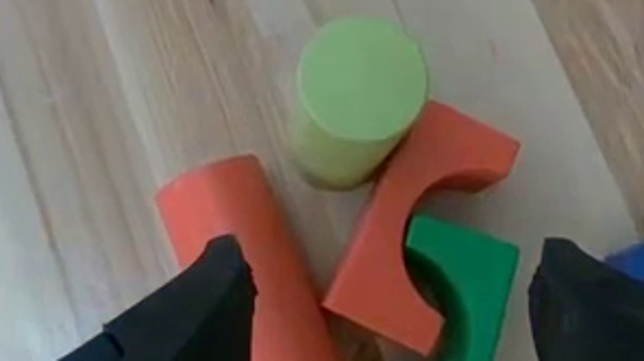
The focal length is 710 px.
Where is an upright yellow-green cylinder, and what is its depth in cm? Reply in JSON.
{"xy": [351, 94], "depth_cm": 15.5}
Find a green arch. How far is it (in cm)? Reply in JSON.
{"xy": [460, 355], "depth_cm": 17.6}
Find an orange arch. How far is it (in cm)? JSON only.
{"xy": [431, 192], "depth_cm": 19.1}
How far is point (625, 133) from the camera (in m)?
0.22
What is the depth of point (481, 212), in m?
0.21
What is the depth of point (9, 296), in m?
0.19
